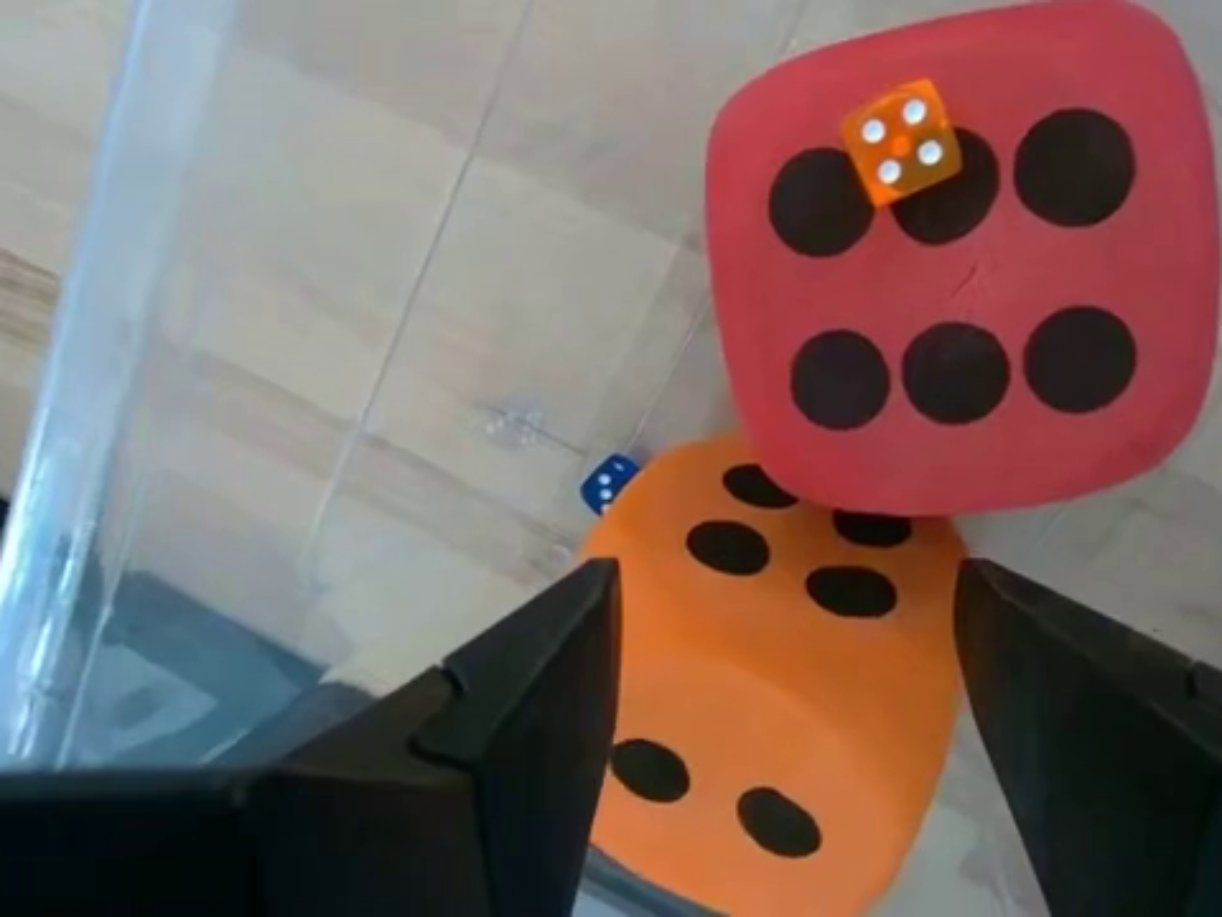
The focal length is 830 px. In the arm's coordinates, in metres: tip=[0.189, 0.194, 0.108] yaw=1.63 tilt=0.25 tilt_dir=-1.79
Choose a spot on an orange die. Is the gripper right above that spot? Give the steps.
Orange die: pixel (777, 676)
Going straight down, the gripper lands at: (837, 493)
Gap right in the picture ≈ -0.007 m
Gap up in the picture ≈ -0.027 m
Picture right, in the arm's axes = (cos(yaw), sin(yaw)) = (cos(1.63), sin(1.63)) = (-0.059, 0.998)
Picture up, in the arm's axes = (-sin(yaw), cos(yaw)) = (-0.998, -0.059)
Move = gap right × picture right + gap up × picture up = -0.007 × (-0.059, 0.998) + (-0.027) × (-0.998, -0.059) = (0.027, -0.005) m
Goal = tip + move = (0.189, 0.194) + (0.027, -0.005) = (0.216, 0.189) m
Length of the move = √(0.027² + (-0.005)²) = 0.027 m
Lined up (within 0.02 m)? 0.027 ≥ 0.02, so no
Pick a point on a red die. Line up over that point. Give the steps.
Red die: pixel (961, 255)
Going straight down, the gripper lands at: (837, 493)
Gap right in the picture ≈ 0.019 m
Gap up in the picture ≈ 0.042 m
Picture right, in the arm's axes = (cos(yaw), sin(yaw)) = (cos(1.63), sin(1.63)) = (-0.059, 0.998)
Picture up, in the arm's axes = (-sin(yaw), cos(yaw)) = (-0.998, -0.059)
Move = gap right × picture right + gap up × picture up = 0.019 × (-0.059, 0.998) + 0.042 × (-0.998, -0.059) = (-0.043, 0.016) m
Goal = tip + move = (0.189, 0.194) + (-0.043, 0.016) = (0.146, 0.210) m
Length of the move = √((-0.043)² + 0.016²) = 0.046 m
Lined up to begin with (within 0.02 m)? 0.046 ≥ 0.02, so no
